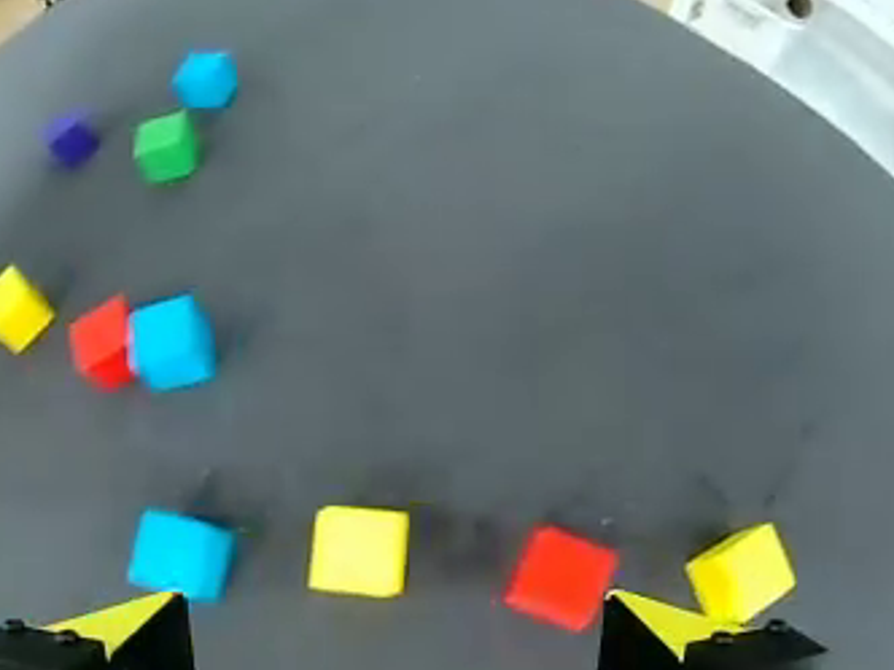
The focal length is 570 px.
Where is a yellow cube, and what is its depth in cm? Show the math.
Location: (359, 542)
Endpoints: (312, 548), (404, 554)
Size in pixels = sqrt((404 - 312)^2 + (554 - 548)^2) = 92 px
Actual size ≈ 3.3 cm
Distance = focal length * actual size / size in pixels = 570 * 3.3 / 92 = 20.4 cm
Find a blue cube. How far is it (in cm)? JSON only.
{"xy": [179, 552], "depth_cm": 19.8}
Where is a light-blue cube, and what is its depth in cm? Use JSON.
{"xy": [168, 332], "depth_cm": 23.5}
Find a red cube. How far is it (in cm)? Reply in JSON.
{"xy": [564, 574], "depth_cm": 19.2}
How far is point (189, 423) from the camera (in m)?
0.251
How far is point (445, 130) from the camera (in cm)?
31.5
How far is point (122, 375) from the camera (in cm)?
25.1
